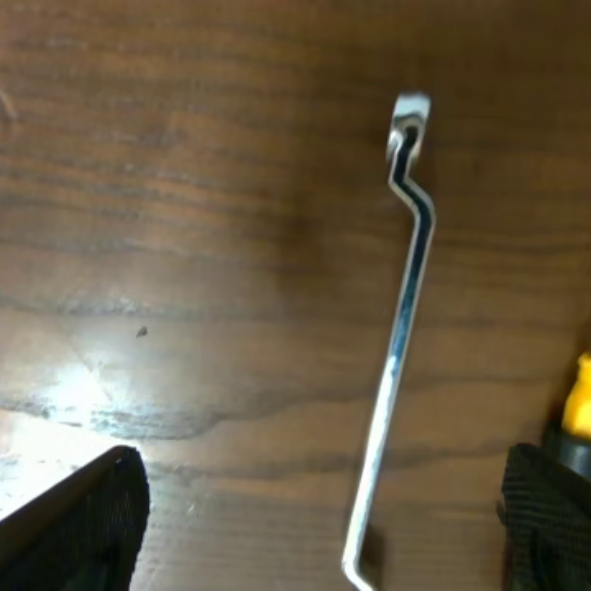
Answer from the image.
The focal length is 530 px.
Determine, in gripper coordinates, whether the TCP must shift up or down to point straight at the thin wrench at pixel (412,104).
In gripper coordinates, the vertical direction toward the thin wrench at pixel (412,104) is up.
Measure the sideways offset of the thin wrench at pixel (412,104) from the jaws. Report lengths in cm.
For the thin wrench at pixel (412,104): 2.6 centimeters to the right.
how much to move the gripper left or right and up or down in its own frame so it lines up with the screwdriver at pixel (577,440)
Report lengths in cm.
The sideways and vertical offset from the gripper's axis to the screwdriver at pixel (577,440) is 7.8 centimeters to the right and 3.4 centimeters down.
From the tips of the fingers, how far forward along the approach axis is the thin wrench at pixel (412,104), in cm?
Close to 8.2 centimeters.
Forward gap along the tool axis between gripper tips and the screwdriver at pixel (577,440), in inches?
About 2.1 inches, forward only.
